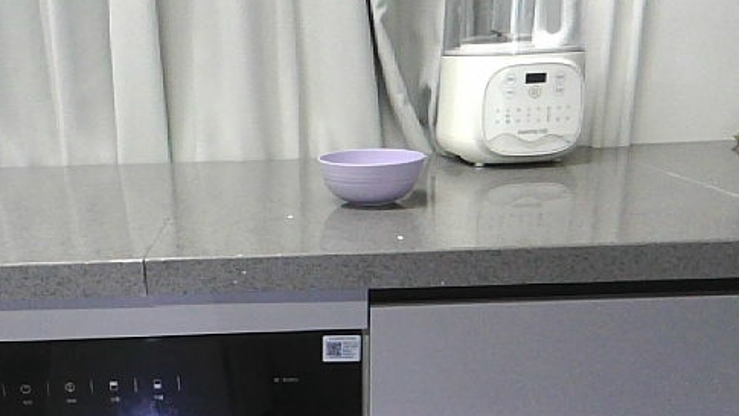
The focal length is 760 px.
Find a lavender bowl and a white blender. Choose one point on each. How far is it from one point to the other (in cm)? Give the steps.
Lavender bowl: at (371, 177), depth ≈ 91.0 cm
White blender: at (509, 98), depth ≈ 112.8 cm
Offset in the image plane ≈ 27.6 cm
Depth offset = 112.8 − 91.0 = 21.8 cm
Straight-line distance = √(offset in the image plane² + depth offset²) = √(27.6² + 21.8²) = 35.2 cm
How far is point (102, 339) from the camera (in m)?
0.811
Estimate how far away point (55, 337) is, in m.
0.808
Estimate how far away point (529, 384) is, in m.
0.820
